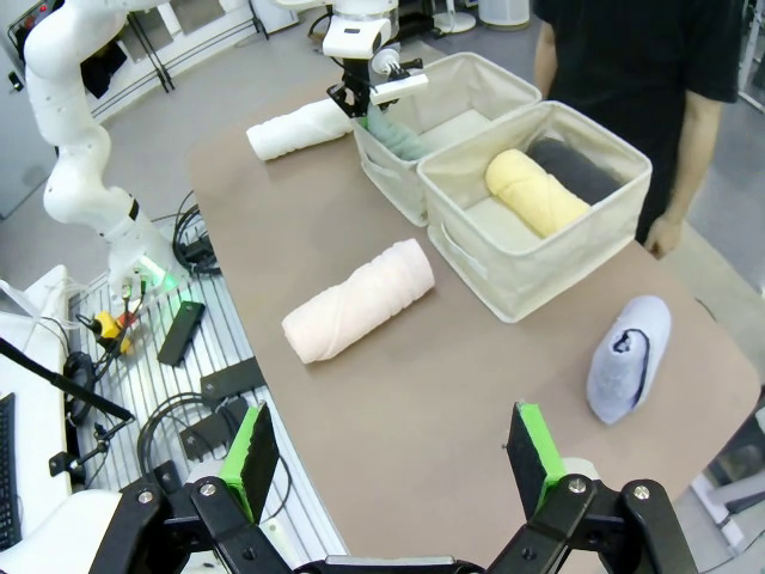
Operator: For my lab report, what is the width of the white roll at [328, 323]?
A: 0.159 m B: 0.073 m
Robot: B: 0.073 m
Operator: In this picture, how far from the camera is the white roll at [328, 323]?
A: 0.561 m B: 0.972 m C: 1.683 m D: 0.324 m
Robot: A: 0.561 m
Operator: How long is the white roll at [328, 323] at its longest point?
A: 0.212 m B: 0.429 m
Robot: A: 0.212 m
